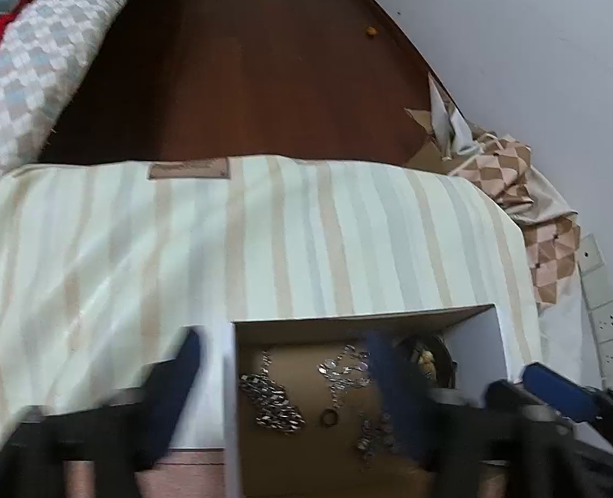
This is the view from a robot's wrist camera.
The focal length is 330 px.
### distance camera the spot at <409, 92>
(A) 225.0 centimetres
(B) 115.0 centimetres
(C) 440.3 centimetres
B

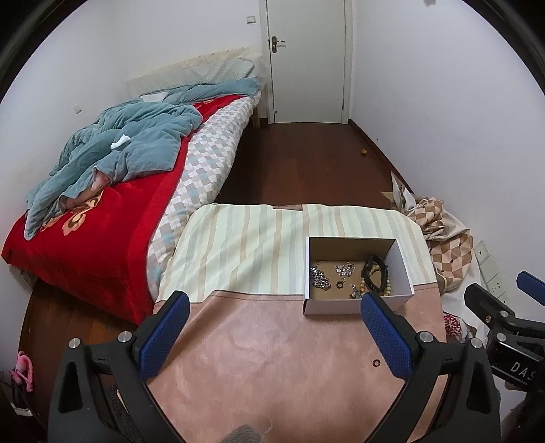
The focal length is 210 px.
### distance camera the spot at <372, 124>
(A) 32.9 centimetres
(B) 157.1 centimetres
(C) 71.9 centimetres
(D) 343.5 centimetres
B

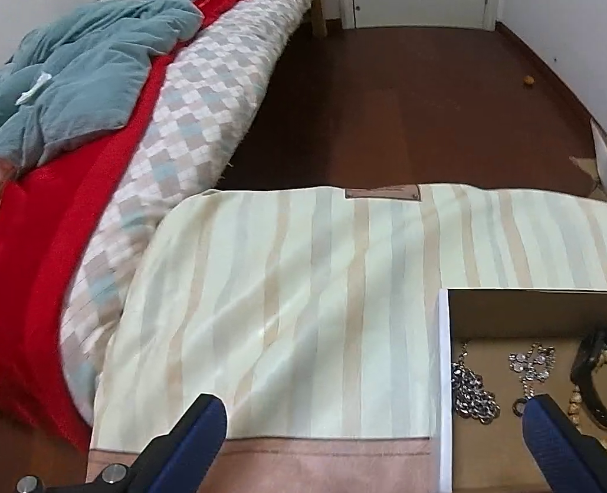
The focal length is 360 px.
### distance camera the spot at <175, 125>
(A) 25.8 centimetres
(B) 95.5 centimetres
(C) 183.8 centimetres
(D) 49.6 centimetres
D

